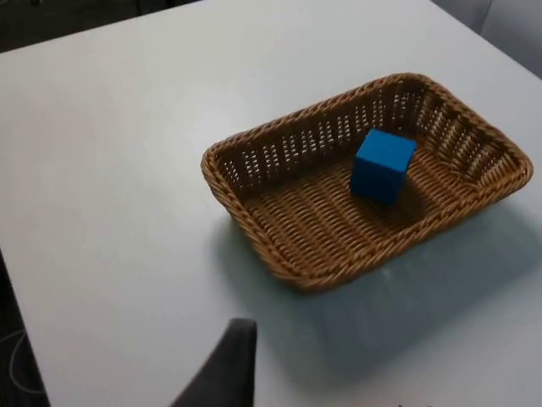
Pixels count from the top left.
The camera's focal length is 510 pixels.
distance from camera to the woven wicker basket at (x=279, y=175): 571 millimetres
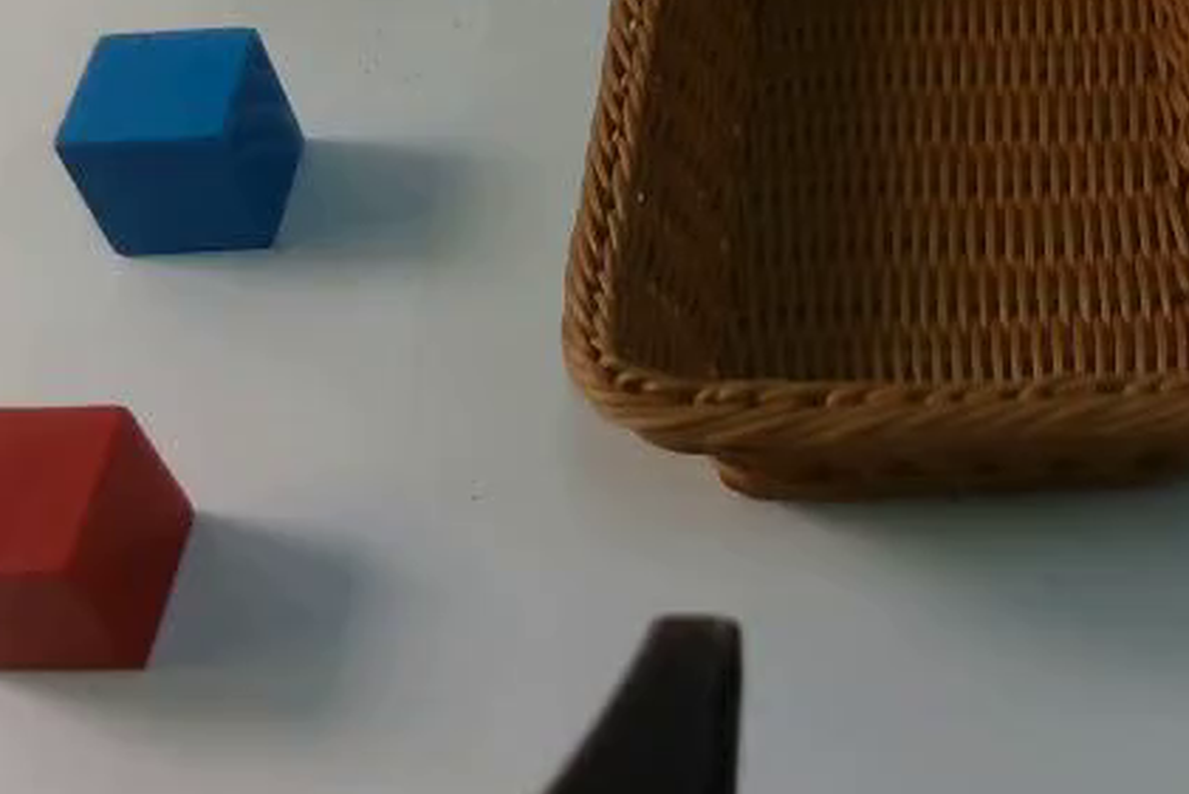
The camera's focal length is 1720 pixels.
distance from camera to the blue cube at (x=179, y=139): 507 millimetres
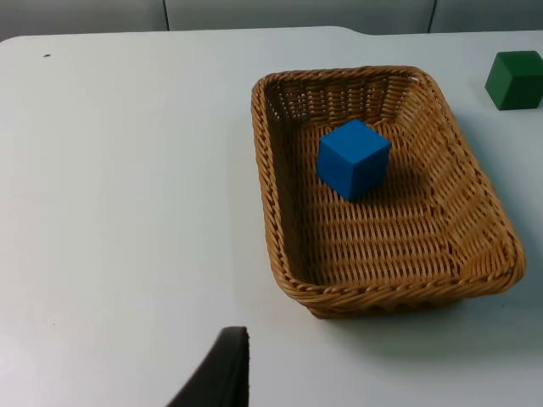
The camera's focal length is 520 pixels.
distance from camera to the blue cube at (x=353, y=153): 490 millimetres
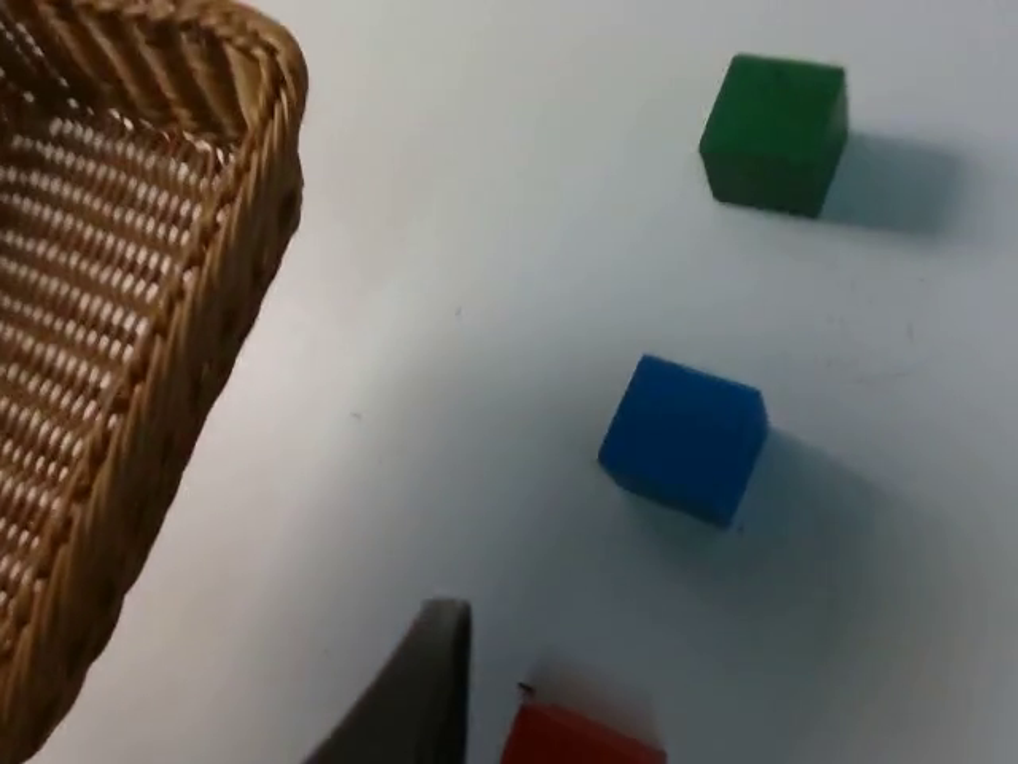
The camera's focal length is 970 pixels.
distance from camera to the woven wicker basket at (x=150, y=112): 350 millimetres
